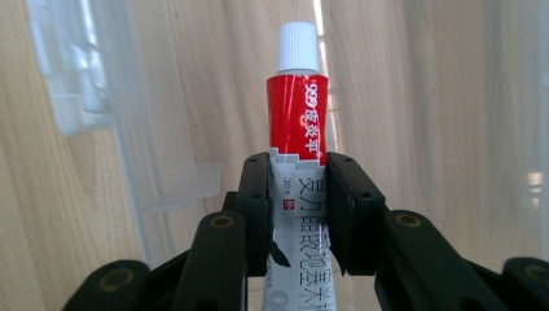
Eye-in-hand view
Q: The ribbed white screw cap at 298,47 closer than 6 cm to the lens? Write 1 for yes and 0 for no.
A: 0
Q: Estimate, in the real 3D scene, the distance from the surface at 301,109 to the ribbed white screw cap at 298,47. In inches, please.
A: ~0.9 in.
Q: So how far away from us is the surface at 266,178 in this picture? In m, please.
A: ~0.087 m.
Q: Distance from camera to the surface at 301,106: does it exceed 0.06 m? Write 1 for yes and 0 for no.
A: 1
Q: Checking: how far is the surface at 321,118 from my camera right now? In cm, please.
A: ~9.7 cm.
